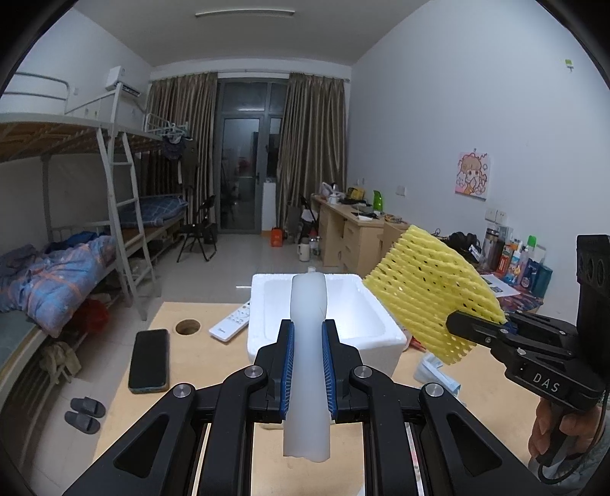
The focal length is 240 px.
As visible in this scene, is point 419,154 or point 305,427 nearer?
point 305,427

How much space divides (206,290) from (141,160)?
2.731 meters

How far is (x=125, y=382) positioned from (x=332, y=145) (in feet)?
12.501

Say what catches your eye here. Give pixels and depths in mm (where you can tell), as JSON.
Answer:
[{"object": "phone", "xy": [148, 358], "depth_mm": 337}, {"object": "wooden table", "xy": [190, 355], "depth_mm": 387}, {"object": "white foam strip", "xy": [308, 343], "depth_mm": 115}, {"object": "remote", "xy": [230, 324], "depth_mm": 464}, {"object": "white foam box", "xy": [375, 335]}]

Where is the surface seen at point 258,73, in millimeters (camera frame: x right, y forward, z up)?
(-767, 2774, 3070)

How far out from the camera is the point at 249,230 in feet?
12.650

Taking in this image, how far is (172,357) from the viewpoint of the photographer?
369 millimetres

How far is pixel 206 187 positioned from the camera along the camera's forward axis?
3.291 m

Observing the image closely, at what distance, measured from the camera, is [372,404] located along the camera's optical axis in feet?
0.203

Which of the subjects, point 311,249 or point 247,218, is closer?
point 311,249

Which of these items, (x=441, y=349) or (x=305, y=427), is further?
(x=441, y=349)

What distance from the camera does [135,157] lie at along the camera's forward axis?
2.651 metres

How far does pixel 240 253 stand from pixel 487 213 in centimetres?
275.3

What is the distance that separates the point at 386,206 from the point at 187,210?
9.470 feet

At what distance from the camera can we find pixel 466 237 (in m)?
1.131

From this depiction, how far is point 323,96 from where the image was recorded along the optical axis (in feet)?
9.991

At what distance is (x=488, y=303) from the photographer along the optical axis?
13.4 cm

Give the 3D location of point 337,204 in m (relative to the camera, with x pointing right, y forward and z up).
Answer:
(0.359, 2.642, 0.709)
